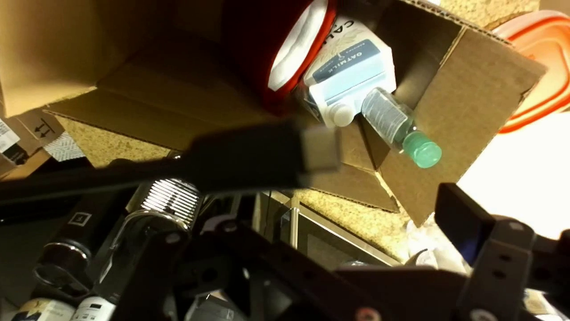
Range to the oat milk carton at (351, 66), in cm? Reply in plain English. The oat milk carton at (351, 66) is at a depth of 34 cm.
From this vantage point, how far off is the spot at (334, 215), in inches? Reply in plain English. Relative to the camera, the spot at (334, 215) sits at a depth of 30 in.
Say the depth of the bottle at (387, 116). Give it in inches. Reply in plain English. From the viewpoint of this photo, the bottle at (387, 116) is 12 in away.
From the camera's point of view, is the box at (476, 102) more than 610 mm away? No.
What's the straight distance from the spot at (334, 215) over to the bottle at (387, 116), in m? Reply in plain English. The spot at (334, 215) and the bottle at (387, 116) sit about 0.47 m from each other.
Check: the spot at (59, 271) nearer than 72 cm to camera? Yes.
